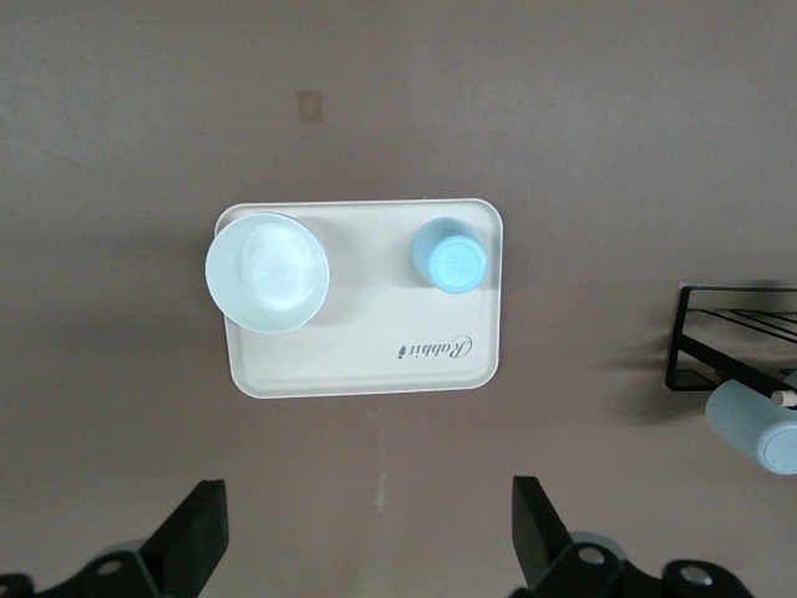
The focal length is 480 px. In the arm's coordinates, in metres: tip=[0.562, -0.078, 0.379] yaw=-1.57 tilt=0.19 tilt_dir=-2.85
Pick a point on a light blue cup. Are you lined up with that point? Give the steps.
Light blue cup: at (450, 258)
Where the gripper would land: (372, 266)
Error right in the picture ≈ 0.070 m
Error up in the picture ≈ 0.027 m
Picture right, in the arm's axes = (cos(yaw), sin(yaw)) = (cos(-1.57), sin(-1.57)) = (0.001, -1.000)
Picture up, in the arm's axes = (-sin(yaw), cos(yaw)) = (1.000, 0.001)
Move = error right · picture right + error up · picture up = 0.070 · (0.001, -1.000) + 0.027 · (1.000, 0.001) = (0.027, -0.070) m
Goal = tip + move = (0.562, -0.078) + (0.027, -0.070) = (0.589, -0.148) m
Distance to move = √(0.027² + (-0.070)²) = 0.075 m
Lined up (within 0.02 m)? 0.075 ≥ 0.02, so no
